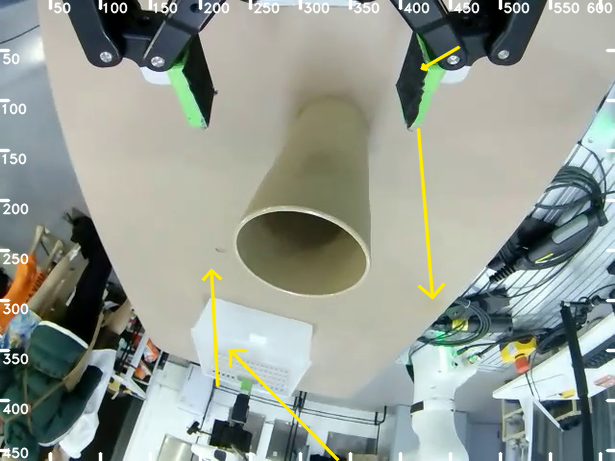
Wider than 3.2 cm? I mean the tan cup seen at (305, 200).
yes

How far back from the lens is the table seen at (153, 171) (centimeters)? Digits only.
40

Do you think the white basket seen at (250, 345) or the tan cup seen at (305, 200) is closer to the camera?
tan cup

